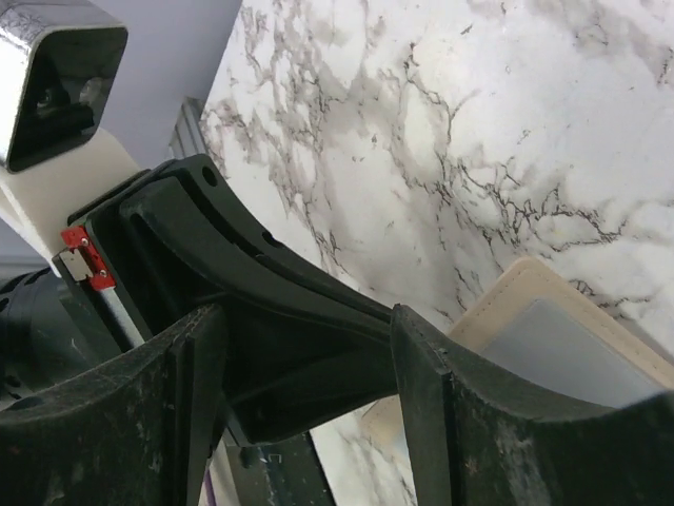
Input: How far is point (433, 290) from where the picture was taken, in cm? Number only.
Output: 23
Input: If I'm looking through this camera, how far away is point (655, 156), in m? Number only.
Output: 0.15
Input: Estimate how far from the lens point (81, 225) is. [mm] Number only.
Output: 121
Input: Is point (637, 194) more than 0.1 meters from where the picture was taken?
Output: Yes
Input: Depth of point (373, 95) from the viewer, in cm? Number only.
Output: 27
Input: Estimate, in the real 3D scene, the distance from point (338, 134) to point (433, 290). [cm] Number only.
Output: 13
